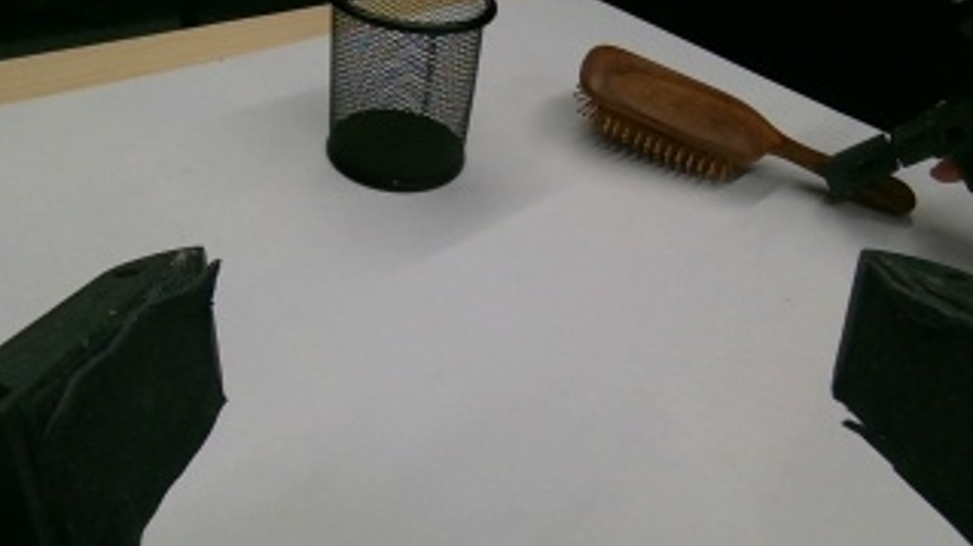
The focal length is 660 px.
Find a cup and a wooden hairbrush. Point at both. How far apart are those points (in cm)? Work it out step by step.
Cup: pixel (416, 154), depth ≈ 36.3 cm
Wooden hairbrush: pixel (681, 123), depth ≈ 41.7 cm
Offset across the image ≈ 16.4 cm
Depth offset = 41.7 - 36.3 = 5.4 cm
Straight-line distance = √(offset across the image² + depth offset²) = √(16.4² + 5.4²) = 17.3 cm
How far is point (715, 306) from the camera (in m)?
0.348
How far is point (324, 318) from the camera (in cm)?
29.8
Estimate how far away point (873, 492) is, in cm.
27.4
